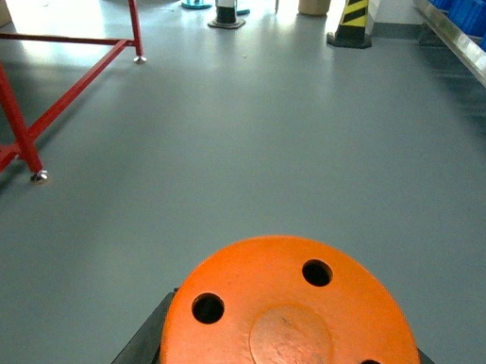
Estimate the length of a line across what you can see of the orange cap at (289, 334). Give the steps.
Physical size ≈ 4.6 cm
Edge pixels: (163, 334), (411, 334)
Apparent size = 411 − 163 = 248 px
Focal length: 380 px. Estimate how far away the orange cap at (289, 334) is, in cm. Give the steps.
Distance from the camera = focal length × physical size ÷ apparent size = 380 × 4.6 ÷ 248 = 7.0 cm
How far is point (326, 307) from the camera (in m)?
0.068
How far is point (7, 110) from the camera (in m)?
1.427
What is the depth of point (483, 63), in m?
1.834
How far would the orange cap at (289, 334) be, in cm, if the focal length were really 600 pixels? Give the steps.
Distance from the camera = focal length × physical size ÷ apparent size = 600 × 4.6 ÷ 248 = 11.1 cm
